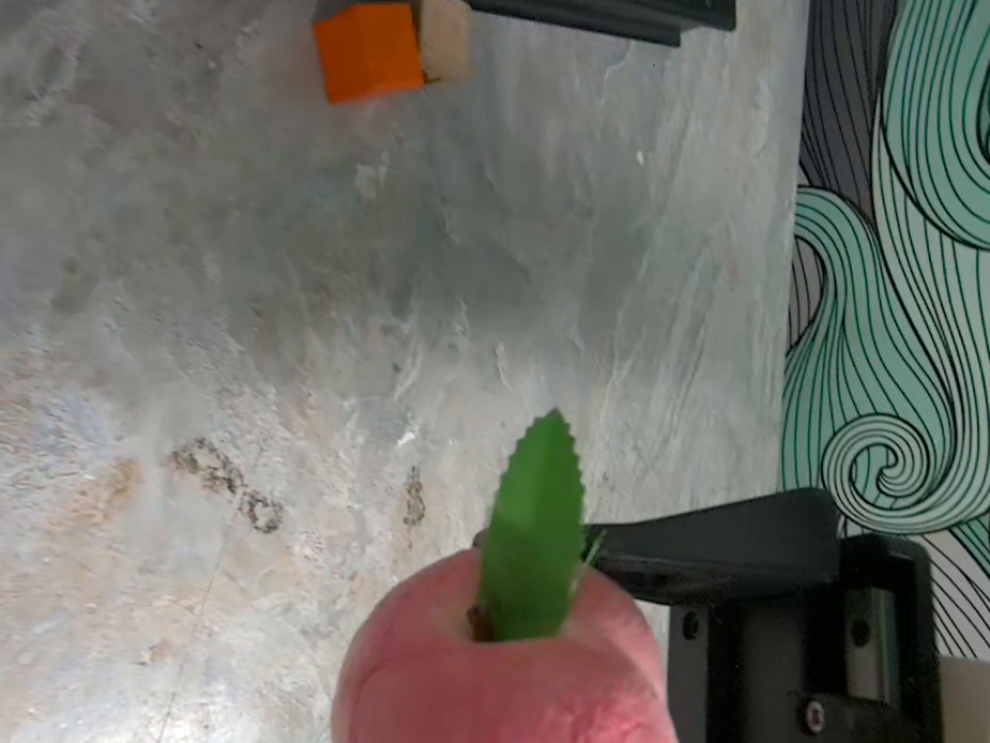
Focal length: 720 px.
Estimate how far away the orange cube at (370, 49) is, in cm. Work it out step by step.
Physical size ≈ 4.0 cm
Edge pixels: (320, 60), (418, 40)
Size in the image = √((418 − 320)² + (60 − 40)²) = 100 px
Depth = focal length × physical size / size in the image = 720 × 4.0 / 100 = 28.8 cm
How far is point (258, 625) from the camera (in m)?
0.300
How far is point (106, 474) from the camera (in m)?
0.252
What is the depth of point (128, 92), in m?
0.244
